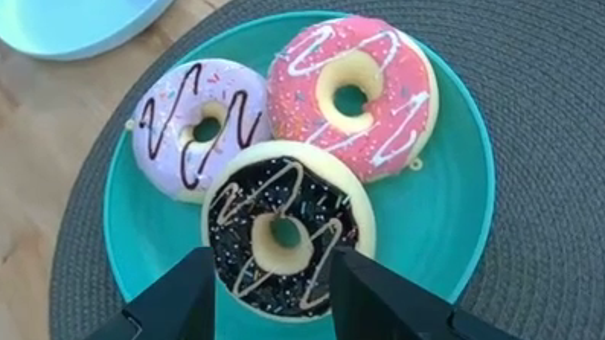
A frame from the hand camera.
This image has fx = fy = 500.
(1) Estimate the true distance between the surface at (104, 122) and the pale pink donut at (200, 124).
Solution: 86 mm.
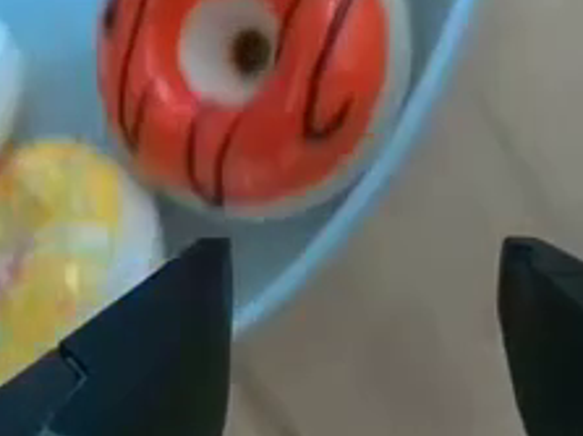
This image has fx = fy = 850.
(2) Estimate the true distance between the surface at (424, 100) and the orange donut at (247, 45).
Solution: 28 mm.
